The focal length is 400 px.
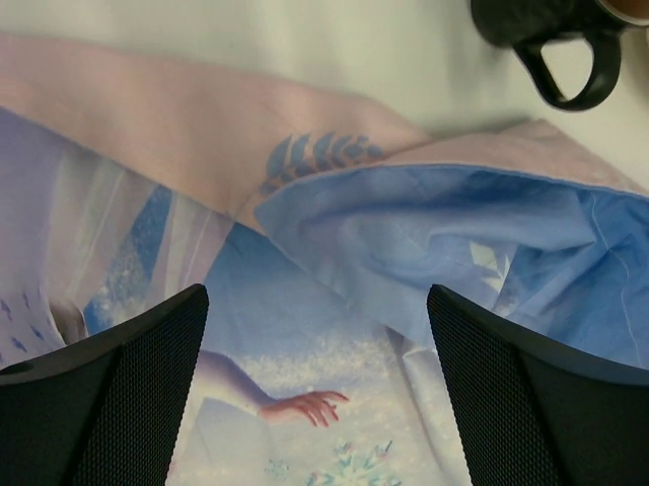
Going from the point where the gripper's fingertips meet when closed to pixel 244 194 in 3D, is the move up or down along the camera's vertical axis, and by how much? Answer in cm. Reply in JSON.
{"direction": "up", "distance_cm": 4.3}

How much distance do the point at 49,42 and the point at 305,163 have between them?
12.2 cm

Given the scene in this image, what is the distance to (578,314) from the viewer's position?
0.873 ft

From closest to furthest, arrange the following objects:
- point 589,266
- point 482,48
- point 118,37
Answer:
point 118,37, point 482,48, point 589,266

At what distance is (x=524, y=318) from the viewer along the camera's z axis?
0.849ft

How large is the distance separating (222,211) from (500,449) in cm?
15.4

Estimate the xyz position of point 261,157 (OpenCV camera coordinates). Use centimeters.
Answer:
(-3.2, -4.3, 19.6)

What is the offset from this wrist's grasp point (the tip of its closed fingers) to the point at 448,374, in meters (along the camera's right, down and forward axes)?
(0.043, 0.024, -0.020)

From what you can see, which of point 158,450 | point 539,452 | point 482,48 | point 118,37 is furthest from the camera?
point 482,48

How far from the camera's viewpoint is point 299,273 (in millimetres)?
217

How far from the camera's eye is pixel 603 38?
6.26 inches

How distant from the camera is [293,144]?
0.646 ft

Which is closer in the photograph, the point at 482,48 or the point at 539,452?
the point at 539,452

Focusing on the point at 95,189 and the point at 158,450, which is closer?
the point at 158,450

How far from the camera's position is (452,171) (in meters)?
0.208

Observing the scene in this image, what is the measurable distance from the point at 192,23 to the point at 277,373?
0.183 m

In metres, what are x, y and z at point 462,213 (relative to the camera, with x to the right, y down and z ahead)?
(0.066, -0.016, 0.192)

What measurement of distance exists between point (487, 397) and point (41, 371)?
0.321ft

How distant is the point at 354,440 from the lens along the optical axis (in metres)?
0.247

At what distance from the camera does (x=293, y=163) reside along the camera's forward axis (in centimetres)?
19.8

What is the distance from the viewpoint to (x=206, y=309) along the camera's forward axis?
0.149 m

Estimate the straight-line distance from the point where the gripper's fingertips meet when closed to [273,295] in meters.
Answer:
0.071

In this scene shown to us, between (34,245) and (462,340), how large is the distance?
18.9cm

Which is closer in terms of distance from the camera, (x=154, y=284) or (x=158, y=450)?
(x=158, y=450)

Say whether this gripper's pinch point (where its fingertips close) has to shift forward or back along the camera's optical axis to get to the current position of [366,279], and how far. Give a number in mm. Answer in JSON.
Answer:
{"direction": "forward", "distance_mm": 45}

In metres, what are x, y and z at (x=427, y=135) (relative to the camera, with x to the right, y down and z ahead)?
(0.054, -0.058, 0.210)

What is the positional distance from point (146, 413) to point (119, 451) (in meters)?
0.013
